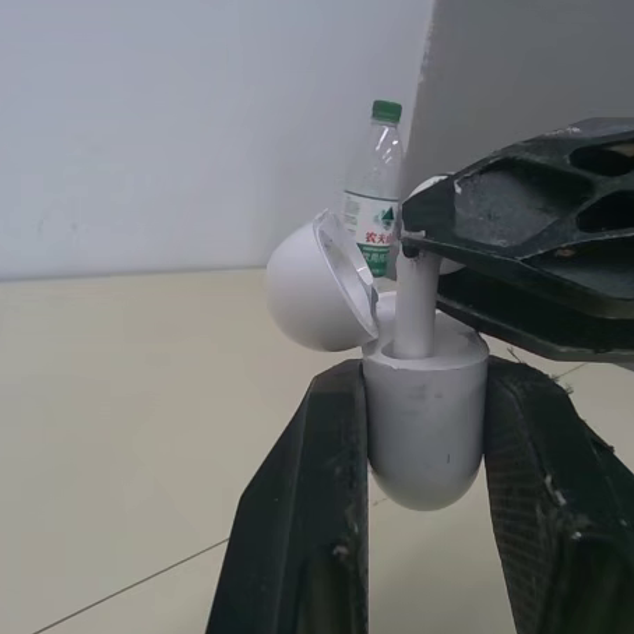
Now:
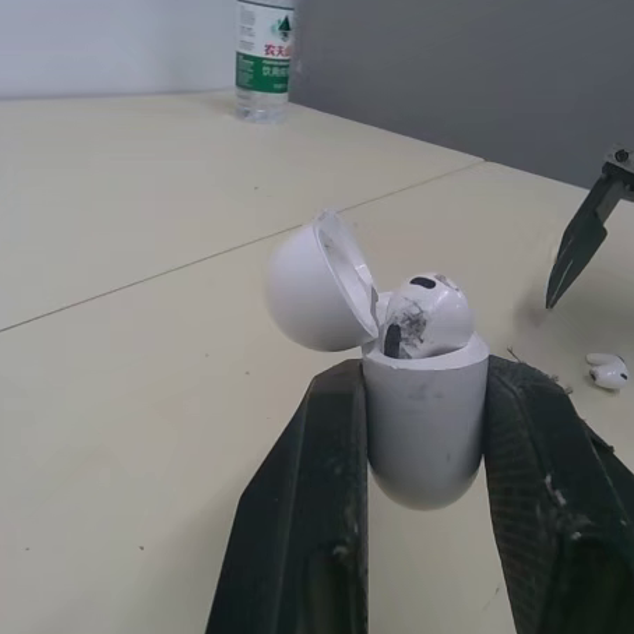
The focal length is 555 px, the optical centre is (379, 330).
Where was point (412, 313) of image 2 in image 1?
moved
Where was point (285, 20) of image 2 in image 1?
[389, 210]
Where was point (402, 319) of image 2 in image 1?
moved
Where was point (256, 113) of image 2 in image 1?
hidden
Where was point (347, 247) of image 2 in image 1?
moved
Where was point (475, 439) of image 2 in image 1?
on the gripper
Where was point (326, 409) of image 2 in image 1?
on the gripper
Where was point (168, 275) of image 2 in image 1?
hidden
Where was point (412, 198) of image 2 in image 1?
hidden
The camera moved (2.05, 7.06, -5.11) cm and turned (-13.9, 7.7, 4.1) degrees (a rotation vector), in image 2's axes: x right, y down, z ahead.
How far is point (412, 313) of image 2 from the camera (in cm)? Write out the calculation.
Same point in image 1: it moved, so can't triangulate
Estimated depth: about 8.1 cm
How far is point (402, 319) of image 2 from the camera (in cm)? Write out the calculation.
Same point in image 1: it moved, so can't triangulate
Estimated depth: about 8.1 cm
